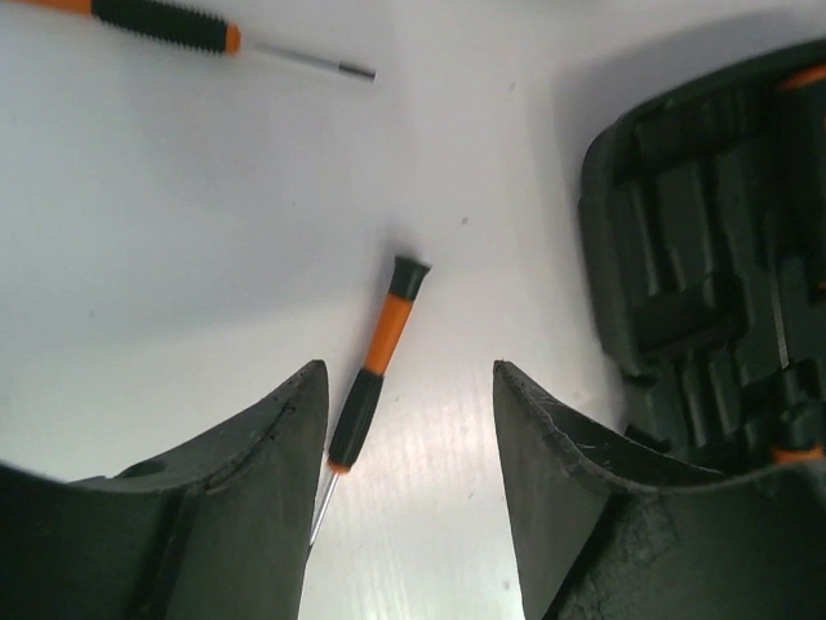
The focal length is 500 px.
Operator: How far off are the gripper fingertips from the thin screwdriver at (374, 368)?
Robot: 60 mm
